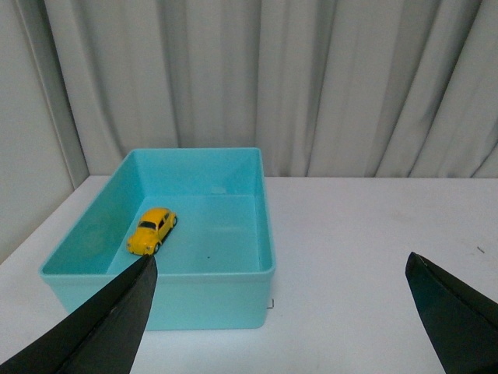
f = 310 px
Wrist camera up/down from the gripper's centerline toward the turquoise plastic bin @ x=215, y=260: Down.
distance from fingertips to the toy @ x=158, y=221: 401 millimetres.
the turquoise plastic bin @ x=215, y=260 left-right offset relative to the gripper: Left by 58 millimetres.
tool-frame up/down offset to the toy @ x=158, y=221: Down by 208 millimetres.
